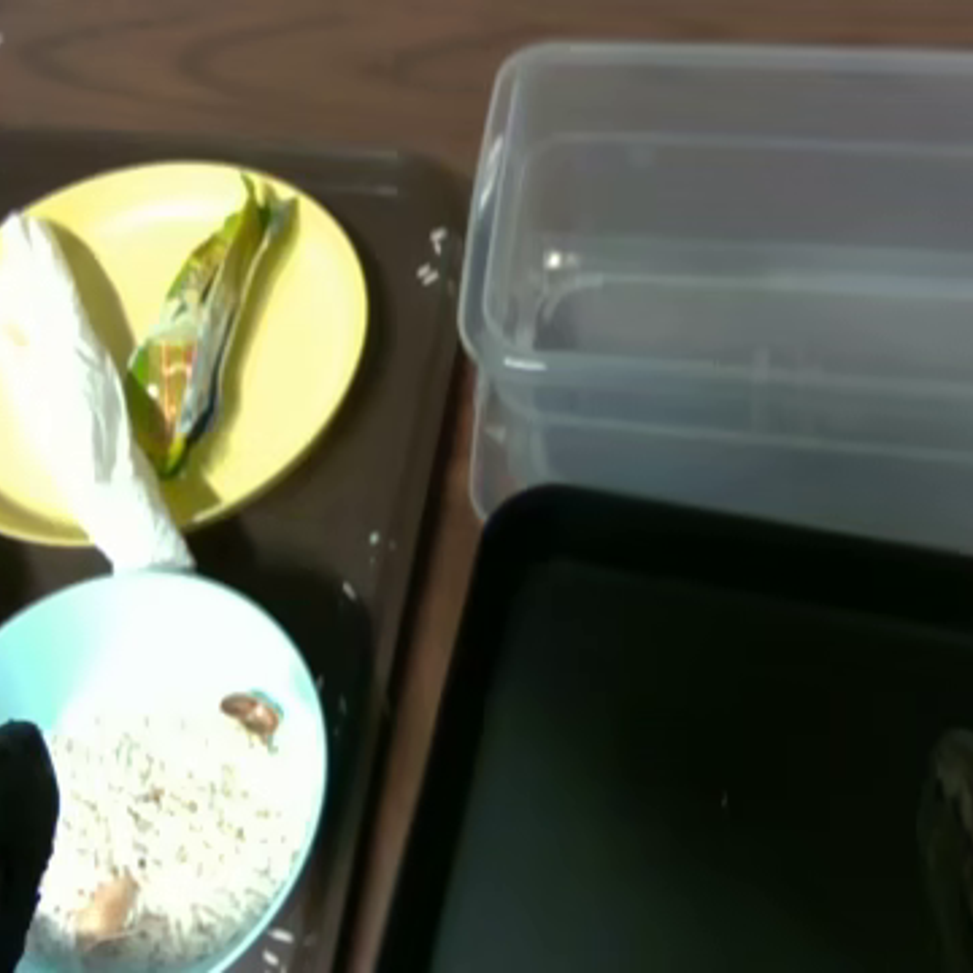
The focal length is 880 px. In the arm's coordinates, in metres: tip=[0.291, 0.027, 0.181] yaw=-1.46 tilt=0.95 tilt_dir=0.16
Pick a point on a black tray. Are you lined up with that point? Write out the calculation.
Black tray: at (720, 671)
Going straight down, the gripper lands at: (524, 916)
Gap right in the image ≈ 0.066 m
Gap up in the image ≈ 0.073 m
Image right, in the arm's axes = (cos(yaw), sin(yaw)) = (cos(-1.46), sin(-1.46)) = (0.111, -0.994)
Image up, in the arm's axes = (-sin(yaw), cos(yaw)) = (0.994, 0.111)
Move = gap right · image right + gap up · image up = 0.066 · (0.111, -0.994) + 0.073 · (0.994, 0.111) = (0.080, -0.058) m
New position = tip + move = (0.291, 0.027) + (0.080, -0.058) = (0.371, -0.031) m
Distance to move = √(0.080² + (-0.058)²) = 0.099 m
Lined up (within 0.02 m)? 0.099 ≥ 0.02, so no
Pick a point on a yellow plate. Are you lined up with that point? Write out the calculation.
Yellow plate: at (139, 214)
Going straight down, the gripper lands at: (524, 916)
Gap right in the image ≈ -0.164 m
Gap up in the image ≈ 0.279 m
Image right, in the arm's axes = (cos(yaw), sin(yaw)) = (cos(-1.46), sin(-1.46)) = (0.111, -0.994)
Image up, in the arm's axes = (-sin(yaw), cos(yaw)) = (0.994, 0.111)
Move = gap right · image right + gap up · image up = -0.164 · (0.111, -0.994) + 0.279 · (0.994, 0.111) = (0.259, 0.194) m
New position = tip + move = (0.291, 0.027) + (0.259, 0.194) = (0.550, 0.221) m
Distance to move = √(0.259² + 0.194²) = 0.324 m
Lined up (within 0.02 m)? 0.324 ≥ 0.02, so no
